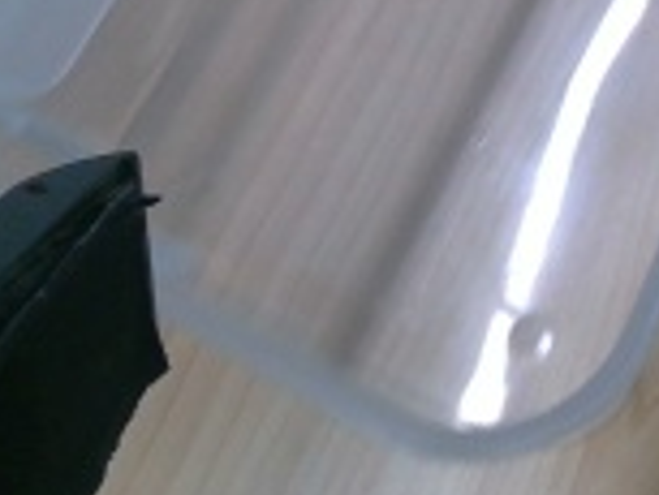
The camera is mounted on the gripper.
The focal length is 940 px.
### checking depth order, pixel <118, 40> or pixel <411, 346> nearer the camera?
pixel <411, 346>

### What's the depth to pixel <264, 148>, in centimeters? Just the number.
29.0

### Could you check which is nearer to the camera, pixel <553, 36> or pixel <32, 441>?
pixel <32, 441>

